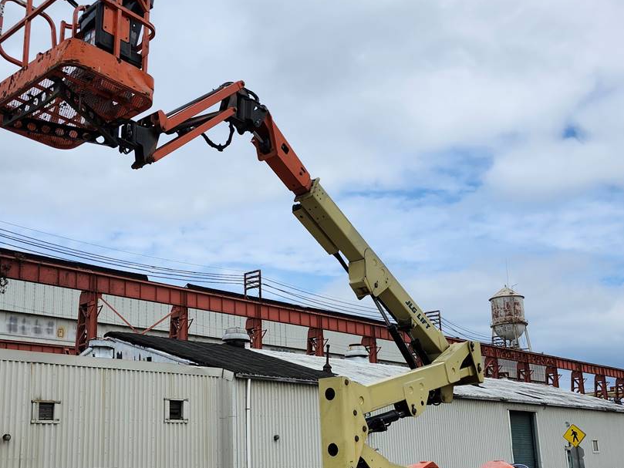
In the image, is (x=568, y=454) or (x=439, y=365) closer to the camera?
(x=439, y=365)

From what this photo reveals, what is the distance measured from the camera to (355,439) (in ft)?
22.0

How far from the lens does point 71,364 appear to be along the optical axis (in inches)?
736

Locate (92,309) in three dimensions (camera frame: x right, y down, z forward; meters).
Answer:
(-9.06, 3.11, 29.59)

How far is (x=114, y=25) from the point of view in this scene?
802 centimetres

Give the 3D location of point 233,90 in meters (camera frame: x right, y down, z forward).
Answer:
(-0.93, -1.67, 8.75)

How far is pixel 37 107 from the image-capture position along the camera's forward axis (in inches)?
293

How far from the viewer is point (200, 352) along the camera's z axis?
25.0 m

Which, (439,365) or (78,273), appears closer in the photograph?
(439,365)

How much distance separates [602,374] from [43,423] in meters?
53.5

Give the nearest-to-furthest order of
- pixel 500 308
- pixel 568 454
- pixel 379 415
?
pixel 379 415
pixel 568 454
pixel 500 308

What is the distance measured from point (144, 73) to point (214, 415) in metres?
15.6

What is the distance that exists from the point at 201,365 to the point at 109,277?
9.18m

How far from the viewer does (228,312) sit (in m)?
35.1

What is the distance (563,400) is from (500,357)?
1081cm

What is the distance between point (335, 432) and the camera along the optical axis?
6652 millimetres

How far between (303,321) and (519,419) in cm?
1155

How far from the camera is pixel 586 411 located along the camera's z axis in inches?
1633

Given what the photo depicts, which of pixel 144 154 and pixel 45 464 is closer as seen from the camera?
pixel 144 154

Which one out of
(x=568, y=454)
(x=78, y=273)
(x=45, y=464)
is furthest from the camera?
(x=568, y=454)

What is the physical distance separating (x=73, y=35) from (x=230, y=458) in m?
16.3

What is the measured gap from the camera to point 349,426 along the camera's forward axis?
6668 millimetres

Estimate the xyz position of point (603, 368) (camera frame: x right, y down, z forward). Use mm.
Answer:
(23800, 11074, 61012)
